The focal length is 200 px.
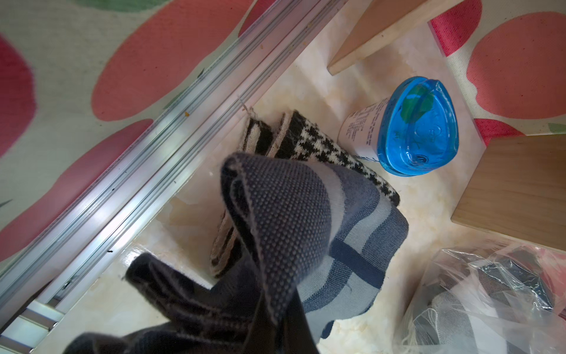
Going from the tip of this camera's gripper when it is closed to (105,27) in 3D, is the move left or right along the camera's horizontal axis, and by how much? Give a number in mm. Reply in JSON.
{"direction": "left", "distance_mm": 75}

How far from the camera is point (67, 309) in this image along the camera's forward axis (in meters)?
0.199

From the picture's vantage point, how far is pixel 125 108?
15.0cm

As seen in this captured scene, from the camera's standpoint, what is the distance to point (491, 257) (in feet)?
1.170

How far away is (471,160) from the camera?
407mm

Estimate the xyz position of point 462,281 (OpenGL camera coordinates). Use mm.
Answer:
(308, -170, -334)

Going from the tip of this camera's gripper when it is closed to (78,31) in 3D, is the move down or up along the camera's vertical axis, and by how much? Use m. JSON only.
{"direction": "up", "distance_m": 0.104}

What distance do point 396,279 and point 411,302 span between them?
0.159ft

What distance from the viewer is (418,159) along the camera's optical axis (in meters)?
0.207

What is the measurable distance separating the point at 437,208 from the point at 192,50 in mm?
467

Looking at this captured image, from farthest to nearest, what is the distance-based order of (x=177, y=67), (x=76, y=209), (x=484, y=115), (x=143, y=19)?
(x=484, y=115), (x=76, y=209), (x=177, y=67), (x=143, y=19)

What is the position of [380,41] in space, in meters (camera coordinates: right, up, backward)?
(0.099, 0.122, -0.194)

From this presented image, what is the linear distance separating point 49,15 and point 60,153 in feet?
0.326

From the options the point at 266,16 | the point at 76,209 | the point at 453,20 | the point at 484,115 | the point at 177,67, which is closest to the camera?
the point at 177,67

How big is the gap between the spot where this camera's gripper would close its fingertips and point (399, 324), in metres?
0.415

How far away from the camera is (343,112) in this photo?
0.288 meters

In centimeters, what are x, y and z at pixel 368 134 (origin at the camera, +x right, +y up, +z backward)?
(9.7, 4.1, -21.8)

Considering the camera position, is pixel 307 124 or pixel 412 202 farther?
pixel 412 202

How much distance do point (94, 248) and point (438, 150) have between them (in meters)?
0.379

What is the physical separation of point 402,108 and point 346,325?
322 millimetres

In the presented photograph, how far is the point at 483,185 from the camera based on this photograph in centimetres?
38.7

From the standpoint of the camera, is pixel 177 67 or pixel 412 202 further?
pixel 412 202

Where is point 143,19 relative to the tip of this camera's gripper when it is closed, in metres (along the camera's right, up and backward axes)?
(-0.068, 0.122, -0.003)

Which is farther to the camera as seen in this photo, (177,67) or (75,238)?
(75,238)

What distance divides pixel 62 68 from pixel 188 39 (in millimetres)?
87

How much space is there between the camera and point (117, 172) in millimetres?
209

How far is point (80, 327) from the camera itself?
20.1cm
